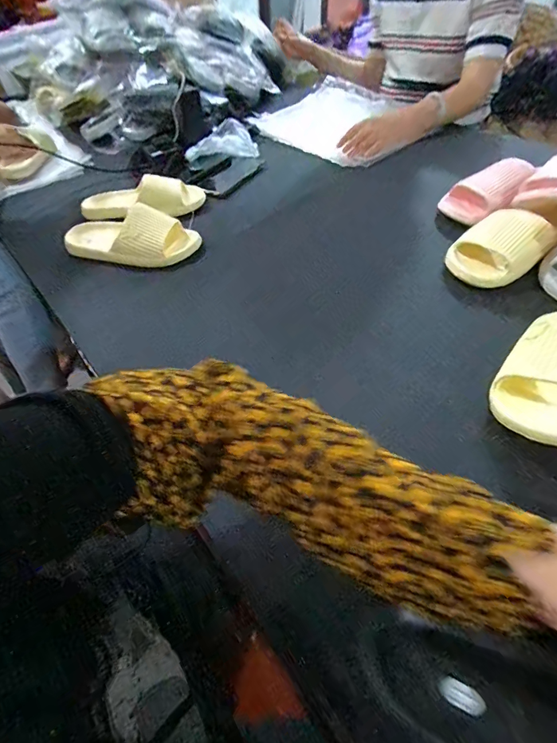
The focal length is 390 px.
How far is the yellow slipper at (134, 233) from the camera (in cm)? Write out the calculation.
Edge pixels: (73, 226), (199, 249)
Real span across the view ~ 21.5 cm
Span in pixels = sqrt((199 - 73)**2 + (249 - 226)**2) = 128 px
Distance = focal length * real span / span in pixels = 390 * 21.5 / 128 = 65.5 cm
